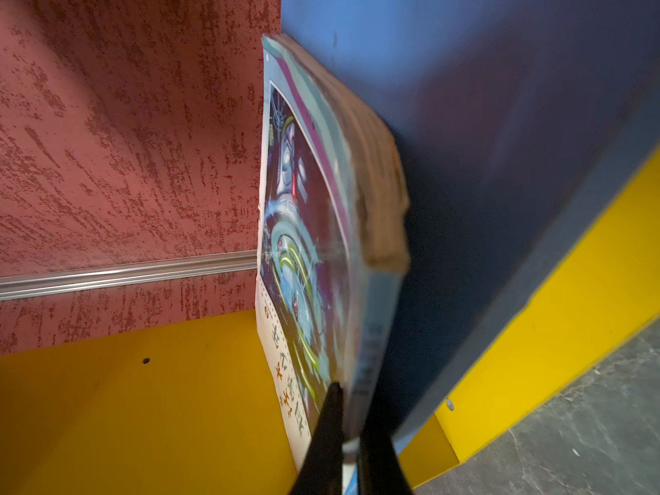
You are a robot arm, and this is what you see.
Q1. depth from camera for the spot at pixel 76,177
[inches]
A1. Roughly 15.3 inches from the viewpoint.

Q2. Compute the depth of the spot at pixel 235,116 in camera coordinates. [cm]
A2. 36.2 centimeters from the camera.

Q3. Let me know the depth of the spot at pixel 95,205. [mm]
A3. I'd estimate 447 millimeters.

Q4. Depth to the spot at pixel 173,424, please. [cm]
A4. The spot at pixel 173,424 sits about 24.7 centimeters away.

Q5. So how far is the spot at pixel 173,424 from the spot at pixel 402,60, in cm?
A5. Somewhere around 29.8 centimeters.

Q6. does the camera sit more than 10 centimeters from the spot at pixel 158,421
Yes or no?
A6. Yes

